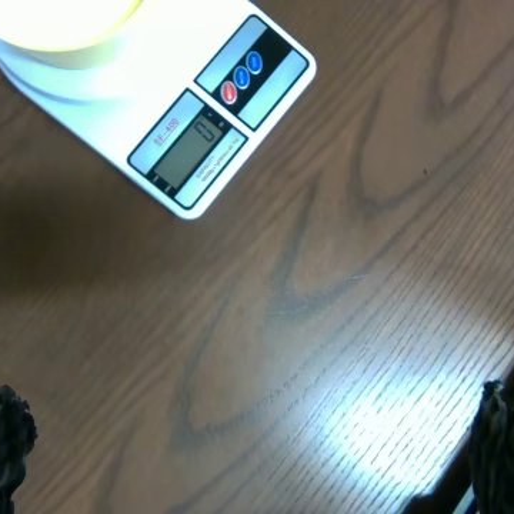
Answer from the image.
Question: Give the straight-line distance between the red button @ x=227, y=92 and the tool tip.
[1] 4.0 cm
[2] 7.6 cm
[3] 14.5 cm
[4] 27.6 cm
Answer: [4] 27.6 cm

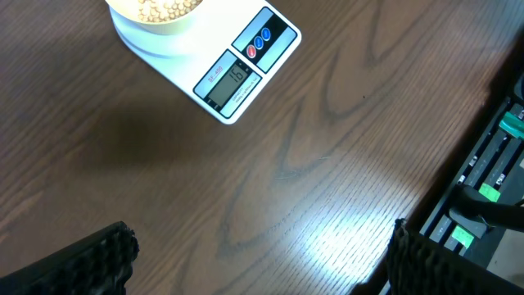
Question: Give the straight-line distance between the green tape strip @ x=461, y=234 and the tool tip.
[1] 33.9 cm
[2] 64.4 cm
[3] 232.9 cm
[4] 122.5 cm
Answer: [1] 33.9 cm

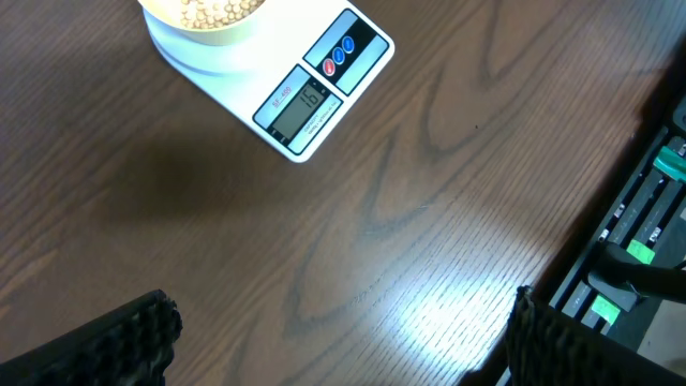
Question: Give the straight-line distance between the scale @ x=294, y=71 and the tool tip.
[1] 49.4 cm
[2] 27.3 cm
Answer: [2] 27.3 cm

